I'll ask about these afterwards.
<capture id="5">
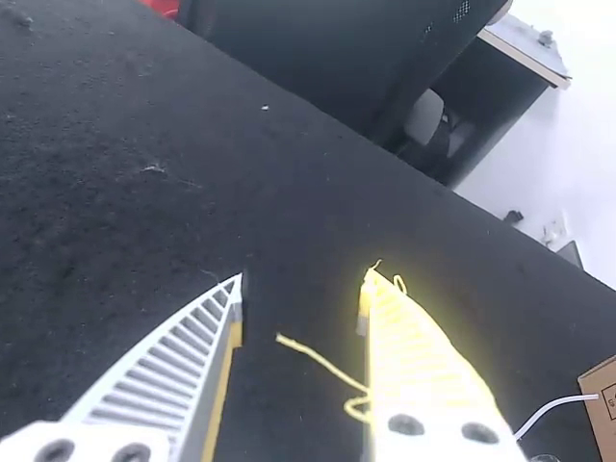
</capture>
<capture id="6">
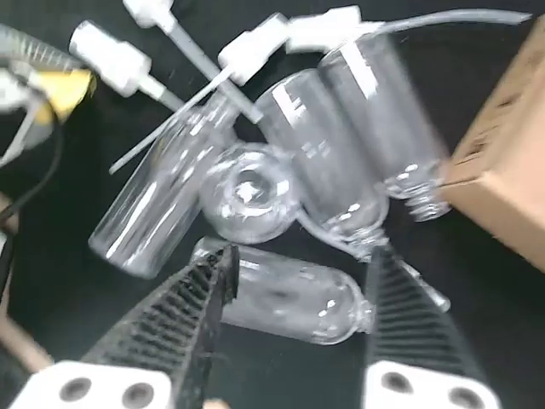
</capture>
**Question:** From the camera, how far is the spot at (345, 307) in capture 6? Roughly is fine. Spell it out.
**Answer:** Twenty-three centimetres.

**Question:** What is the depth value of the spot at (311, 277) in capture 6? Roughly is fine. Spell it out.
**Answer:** Twenty-three centimetres.

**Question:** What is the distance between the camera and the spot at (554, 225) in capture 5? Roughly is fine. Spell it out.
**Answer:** One hundred fifty-nine centimetres.

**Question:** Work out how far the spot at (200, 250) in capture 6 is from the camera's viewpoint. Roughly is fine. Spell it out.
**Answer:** Twenty-three centimetres.

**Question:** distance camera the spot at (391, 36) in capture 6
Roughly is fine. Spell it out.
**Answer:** Twenty-five centimetres.

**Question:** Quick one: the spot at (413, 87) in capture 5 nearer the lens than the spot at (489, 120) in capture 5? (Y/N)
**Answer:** Y.

